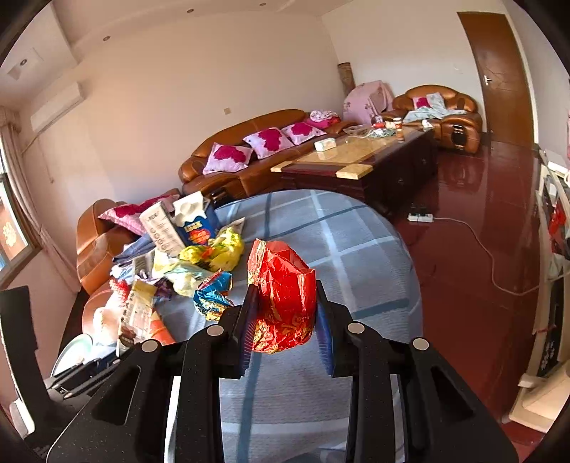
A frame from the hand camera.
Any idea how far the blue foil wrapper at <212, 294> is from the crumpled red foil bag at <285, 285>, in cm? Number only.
8.3
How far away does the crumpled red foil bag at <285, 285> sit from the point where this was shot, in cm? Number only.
10.5
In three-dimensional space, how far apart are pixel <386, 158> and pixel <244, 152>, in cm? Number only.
166.5
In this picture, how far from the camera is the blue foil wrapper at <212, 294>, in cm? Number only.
16.2
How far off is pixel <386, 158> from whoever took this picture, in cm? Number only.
108.3
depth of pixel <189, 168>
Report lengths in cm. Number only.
230.3
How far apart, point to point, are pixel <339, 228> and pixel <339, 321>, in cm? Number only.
26.6
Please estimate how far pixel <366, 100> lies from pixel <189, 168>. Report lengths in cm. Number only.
280.1
